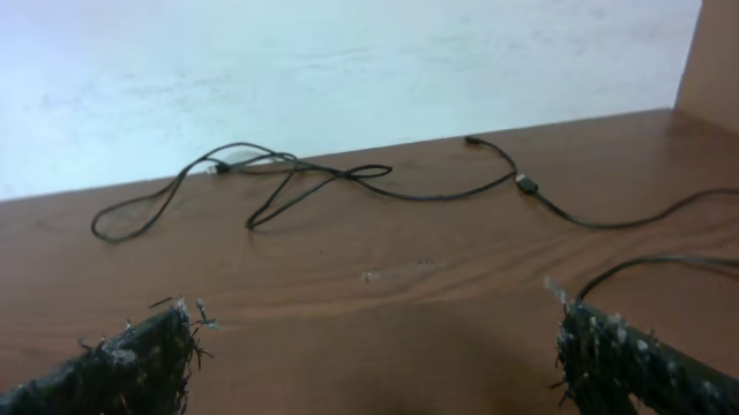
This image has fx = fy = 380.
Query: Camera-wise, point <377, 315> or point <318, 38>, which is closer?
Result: Point <377, 315> is closer.
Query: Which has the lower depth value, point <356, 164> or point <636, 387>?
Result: It looks like point <636, 387> is nearer.
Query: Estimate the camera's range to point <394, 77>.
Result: I'd say 22.1 inches.
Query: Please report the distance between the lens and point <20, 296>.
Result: 15.4 inches, roughly.
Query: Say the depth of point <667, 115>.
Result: Point <667, 115> sits about 23.4 inches away.
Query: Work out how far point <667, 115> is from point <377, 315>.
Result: Roughly 23.5 inches in a straight line.
